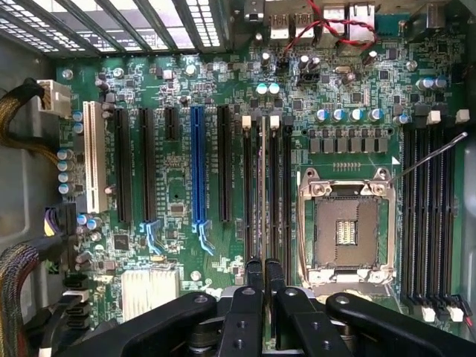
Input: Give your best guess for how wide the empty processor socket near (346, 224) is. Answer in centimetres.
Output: 4.8 centimetres
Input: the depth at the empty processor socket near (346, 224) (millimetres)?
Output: 231 millimetres
